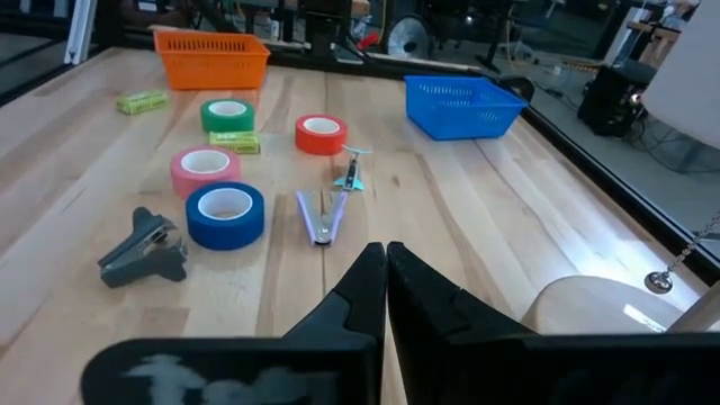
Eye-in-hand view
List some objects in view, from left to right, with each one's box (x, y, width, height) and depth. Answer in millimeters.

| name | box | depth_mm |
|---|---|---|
| small green box | [116, 90, 53, 25] | 446 |
| orange plastic basket | [154, 30, 116, 60] | 502 |
| pink tape roll | [170, 146, 71, 54] | 338 |
| blue tape roll | [186, 182, 78, 69] | 292 |
| green tape roll | [200, 99, 54, 34] | 423 |
| small green box | [209, 132, 51, 22] | 400 |
| red tape roll | [295, 115, 53, 40] | 417 |
| purple stapler | [296, 191, 52, 54] | 308 |
| fan | [387, 15, 46, 45] | 3321 |
| blue plastic basket | [405, 76, 121, 65] | 482 |
| black speaker | [577, 60, 79, 77] | 2994 |
| white lamp | [641, 0, 79, 294] | 144 |

